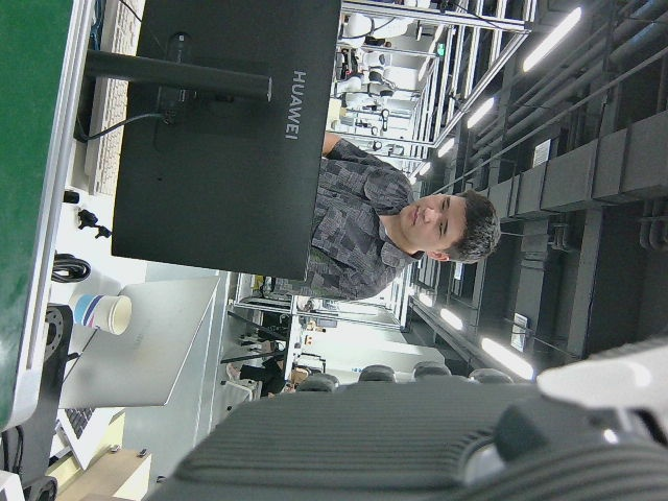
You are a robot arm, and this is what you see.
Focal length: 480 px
| greater camera distance (the point at [62, 370], the point at [4, 76]) | point at [62, 370] |
| the point at [380, 439] vs the point at [57, 435] nearer | point at [380, 439] |
| depth at the point at [260, 413] (cm) | 10 |
| measured depth of the point at [10, 69] (cm) | 27 |
